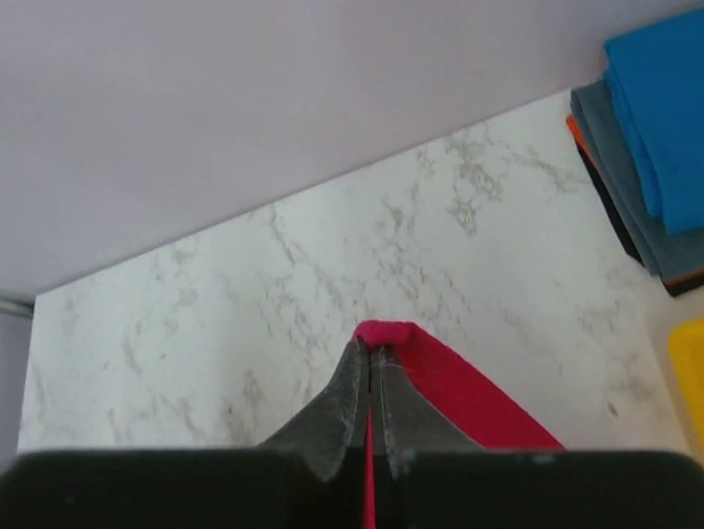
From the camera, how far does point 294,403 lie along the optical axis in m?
0.597

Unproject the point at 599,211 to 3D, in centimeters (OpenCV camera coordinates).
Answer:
(24.9, -5.4, 51.1)

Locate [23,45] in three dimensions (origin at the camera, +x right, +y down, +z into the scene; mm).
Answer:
(-283, -188, 466)

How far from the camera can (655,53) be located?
465mm

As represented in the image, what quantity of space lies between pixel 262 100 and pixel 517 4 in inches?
10.36

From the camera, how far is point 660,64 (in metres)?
0.459

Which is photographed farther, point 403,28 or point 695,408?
point 403,28

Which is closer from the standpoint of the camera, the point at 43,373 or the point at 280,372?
the point at 280,372

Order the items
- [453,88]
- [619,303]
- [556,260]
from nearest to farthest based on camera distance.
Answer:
[619,303] < [556,260] < [453,88]

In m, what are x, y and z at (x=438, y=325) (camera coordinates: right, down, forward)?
(0.092, 0.065, 0.549)

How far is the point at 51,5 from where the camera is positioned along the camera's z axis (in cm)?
43.5

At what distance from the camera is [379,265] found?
1.992 feet

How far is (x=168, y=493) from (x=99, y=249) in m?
0.836

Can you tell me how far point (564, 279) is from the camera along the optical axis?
0.504m

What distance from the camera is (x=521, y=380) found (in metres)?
0.491

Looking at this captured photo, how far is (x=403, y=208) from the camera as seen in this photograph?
61.9 centimetres

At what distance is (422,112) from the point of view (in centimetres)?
58.8

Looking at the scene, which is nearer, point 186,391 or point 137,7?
point 137,7

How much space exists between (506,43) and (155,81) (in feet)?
1.126

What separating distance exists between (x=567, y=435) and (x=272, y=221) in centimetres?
44.6

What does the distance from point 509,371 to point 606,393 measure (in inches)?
3.52

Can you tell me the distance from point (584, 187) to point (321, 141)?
11.70 inches

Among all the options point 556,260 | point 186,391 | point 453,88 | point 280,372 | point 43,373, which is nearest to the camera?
point 556,260
